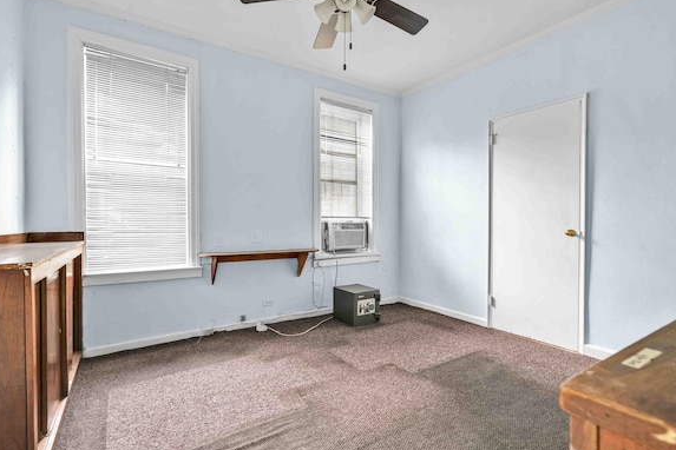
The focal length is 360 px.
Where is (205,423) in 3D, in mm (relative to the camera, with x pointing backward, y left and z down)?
(-1898, 685, 1035)

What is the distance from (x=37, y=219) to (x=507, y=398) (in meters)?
3.35

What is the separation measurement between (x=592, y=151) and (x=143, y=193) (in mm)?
3580

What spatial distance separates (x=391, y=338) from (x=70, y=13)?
3583 mm

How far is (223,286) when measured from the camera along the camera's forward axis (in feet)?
11.0

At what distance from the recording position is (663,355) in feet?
2.46

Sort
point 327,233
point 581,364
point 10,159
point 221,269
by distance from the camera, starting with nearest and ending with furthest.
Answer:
point 10,159
point 581,364
point 221,269
point 327,233

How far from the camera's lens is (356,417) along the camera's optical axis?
193 centimetres

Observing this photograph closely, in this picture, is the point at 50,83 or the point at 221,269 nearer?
the point at 50,83

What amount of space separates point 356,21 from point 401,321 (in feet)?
9.26

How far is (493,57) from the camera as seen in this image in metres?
3.44

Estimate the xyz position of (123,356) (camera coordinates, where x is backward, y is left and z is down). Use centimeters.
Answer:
(-280, 164, 100)

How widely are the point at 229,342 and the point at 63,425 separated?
1.32 meters

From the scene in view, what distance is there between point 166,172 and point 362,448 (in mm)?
2606

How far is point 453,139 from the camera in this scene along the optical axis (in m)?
3.88

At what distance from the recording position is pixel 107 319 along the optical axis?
285 cm

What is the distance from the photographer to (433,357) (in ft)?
9.07

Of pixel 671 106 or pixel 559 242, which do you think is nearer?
pixel 671 106

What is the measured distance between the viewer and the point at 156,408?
2049 mm

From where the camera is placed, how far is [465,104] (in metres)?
3.74

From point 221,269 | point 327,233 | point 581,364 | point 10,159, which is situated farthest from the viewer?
point 327,233

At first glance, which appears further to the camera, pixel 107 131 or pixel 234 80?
pixel 234 80

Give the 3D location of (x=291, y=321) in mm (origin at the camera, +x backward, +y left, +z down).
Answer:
(-3727, 467, 988)
